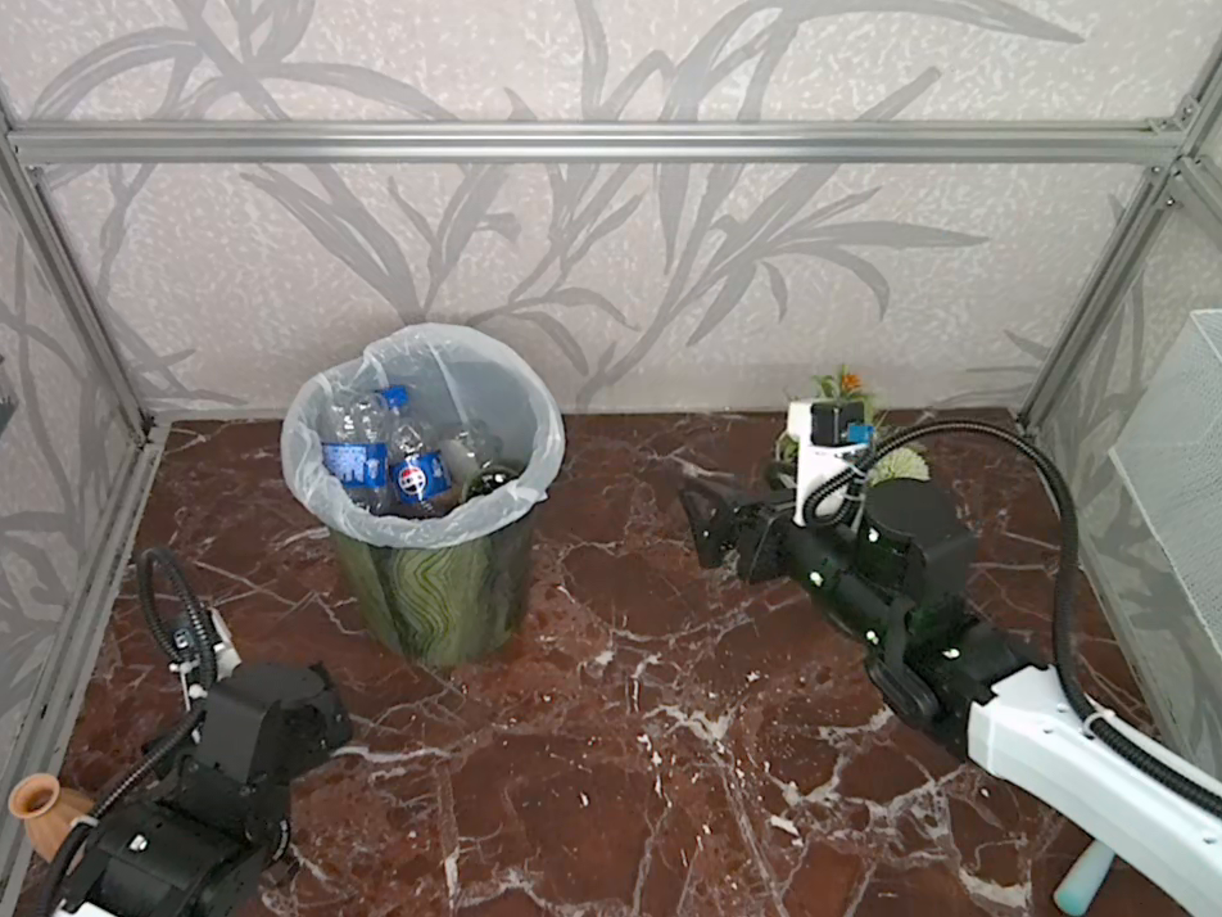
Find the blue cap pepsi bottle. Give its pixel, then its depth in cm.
(420, 478), 91.7 cm
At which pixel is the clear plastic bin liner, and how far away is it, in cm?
(455, 375), 94.6 cm
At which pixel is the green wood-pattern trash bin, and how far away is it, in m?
(452, 605), 0.904 m
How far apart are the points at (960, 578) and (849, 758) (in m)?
0.392
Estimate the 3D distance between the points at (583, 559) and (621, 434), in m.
0.208
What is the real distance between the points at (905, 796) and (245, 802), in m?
0.641
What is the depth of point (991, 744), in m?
0.569
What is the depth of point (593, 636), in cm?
102.6
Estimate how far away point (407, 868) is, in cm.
87.0
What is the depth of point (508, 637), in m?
1.016
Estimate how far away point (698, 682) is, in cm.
99.1
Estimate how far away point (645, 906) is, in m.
0.844
